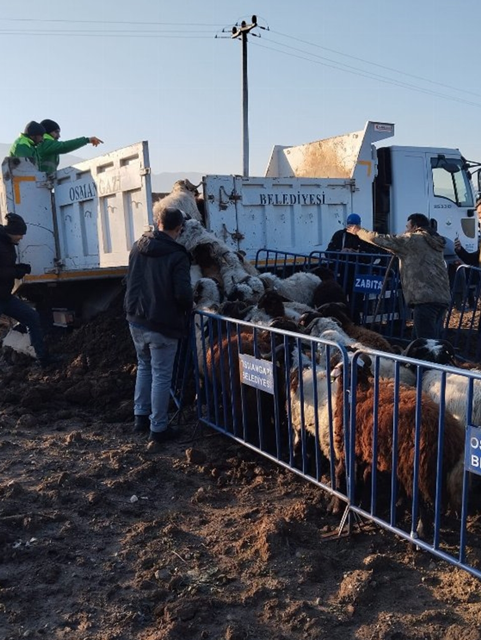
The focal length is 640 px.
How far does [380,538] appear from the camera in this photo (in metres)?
4.13

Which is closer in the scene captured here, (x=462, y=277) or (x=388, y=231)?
(x=462, y=277)

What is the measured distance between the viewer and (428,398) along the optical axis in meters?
4.31

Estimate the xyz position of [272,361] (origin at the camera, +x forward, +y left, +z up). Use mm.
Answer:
(4930, -242, -320)

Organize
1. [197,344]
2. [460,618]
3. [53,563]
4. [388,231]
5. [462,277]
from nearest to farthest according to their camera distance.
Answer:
[460,618] → [53,563] → [197,344] → [462,277] → [388,231]

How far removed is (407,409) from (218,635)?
1805 millimetres

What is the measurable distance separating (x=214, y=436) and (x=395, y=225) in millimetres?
6951

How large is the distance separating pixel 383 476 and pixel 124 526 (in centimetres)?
183

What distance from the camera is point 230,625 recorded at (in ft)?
10.7

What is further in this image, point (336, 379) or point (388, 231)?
point (388, 231)

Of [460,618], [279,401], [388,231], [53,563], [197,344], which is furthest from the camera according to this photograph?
[388,231]

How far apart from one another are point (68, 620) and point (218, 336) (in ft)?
10.5

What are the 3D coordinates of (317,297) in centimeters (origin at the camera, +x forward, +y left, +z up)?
(809, -97, 28)

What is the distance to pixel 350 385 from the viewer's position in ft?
14.3

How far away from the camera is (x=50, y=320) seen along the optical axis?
9.40 m

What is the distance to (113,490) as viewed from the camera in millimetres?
5008

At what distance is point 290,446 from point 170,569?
4.69 ft

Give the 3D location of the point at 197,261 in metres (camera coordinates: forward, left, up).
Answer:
(7.71, 0.50, 0.69)

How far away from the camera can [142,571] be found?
3.84m

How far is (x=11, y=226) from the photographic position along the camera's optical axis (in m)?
8.06

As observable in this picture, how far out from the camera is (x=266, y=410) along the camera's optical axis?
5.66m

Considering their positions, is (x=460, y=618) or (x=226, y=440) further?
(x=226, y=440)

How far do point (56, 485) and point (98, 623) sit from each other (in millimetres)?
1835
